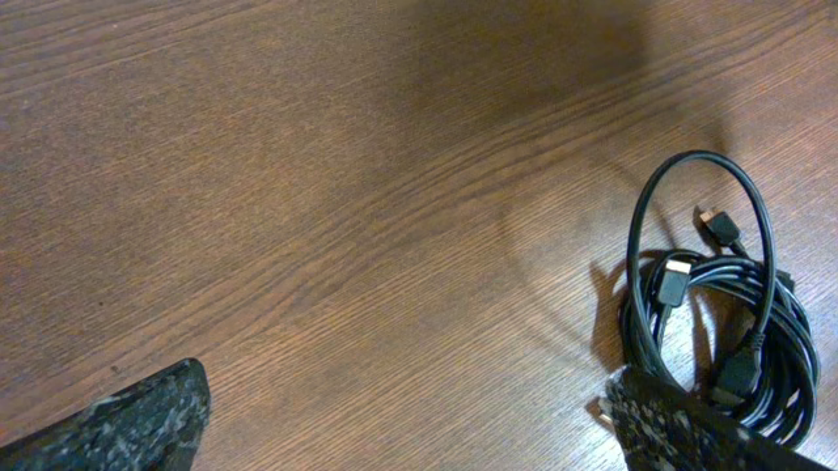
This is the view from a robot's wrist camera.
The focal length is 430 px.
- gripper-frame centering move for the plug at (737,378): Right by 0.199 m, down by 0.124 m.
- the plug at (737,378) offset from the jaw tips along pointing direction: 0.127 m.
